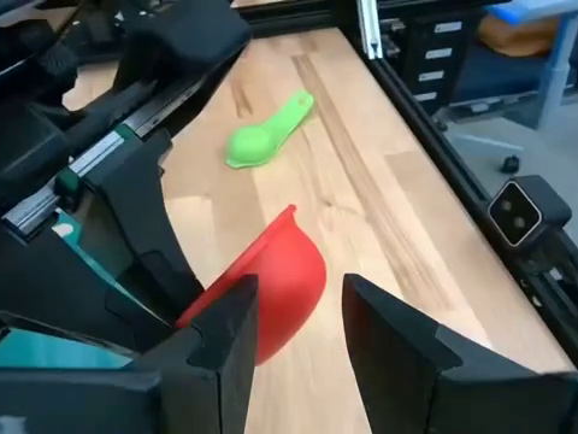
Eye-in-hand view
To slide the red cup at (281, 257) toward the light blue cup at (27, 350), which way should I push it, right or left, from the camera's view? left
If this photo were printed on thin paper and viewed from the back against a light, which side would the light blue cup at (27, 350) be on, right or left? right
